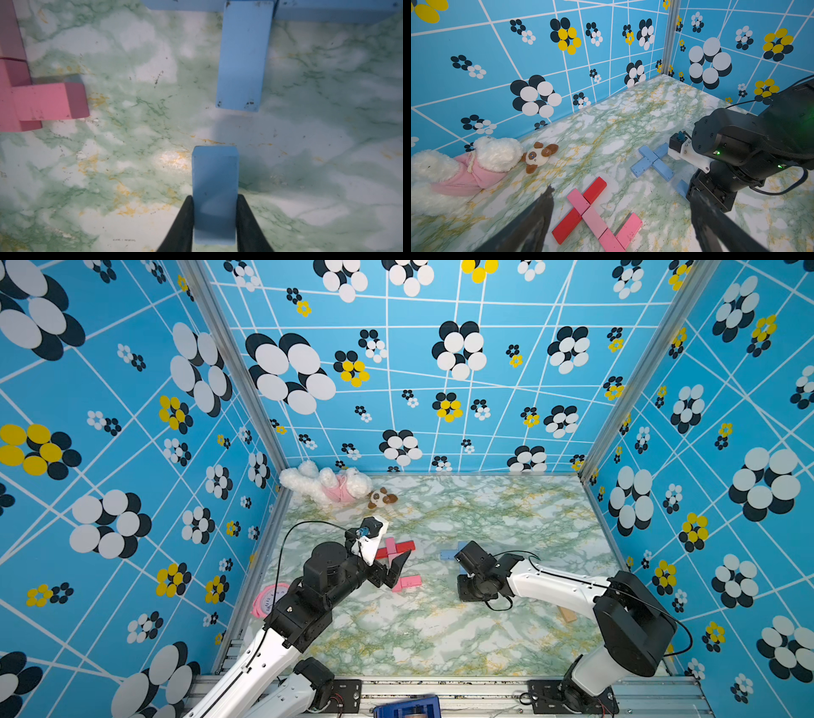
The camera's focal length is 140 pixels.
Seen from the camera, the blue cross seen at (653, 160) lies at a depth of 17.0 inches.
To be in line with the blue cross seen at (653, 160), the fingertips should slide 4.1 inches right.
